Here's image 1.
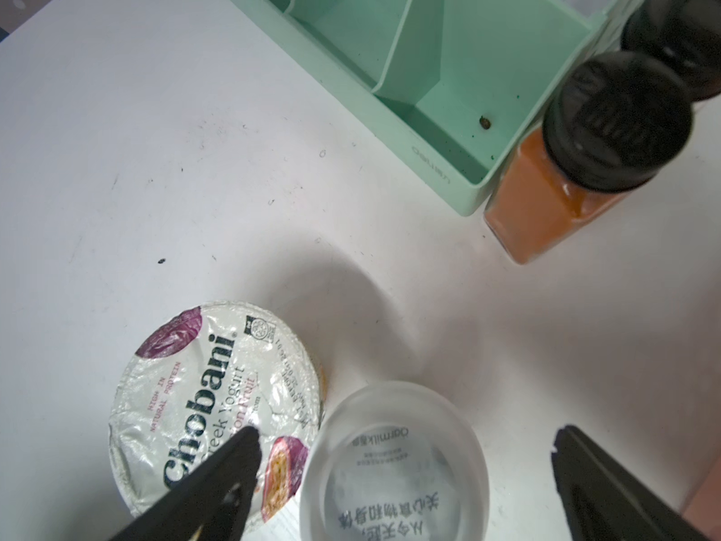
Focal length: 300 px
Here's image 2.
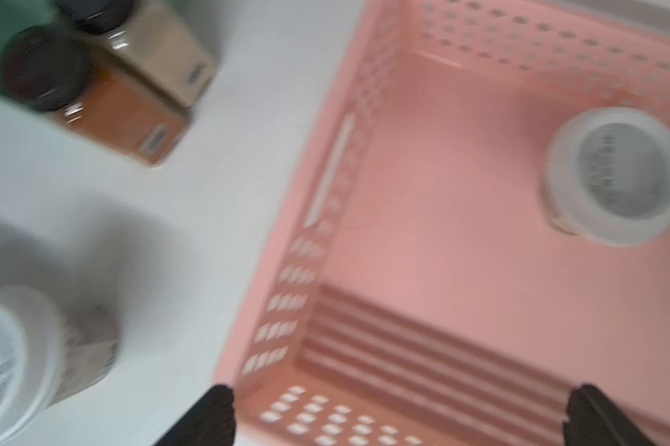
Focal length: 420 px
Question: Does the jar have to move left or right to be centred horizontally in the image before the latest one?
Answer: left

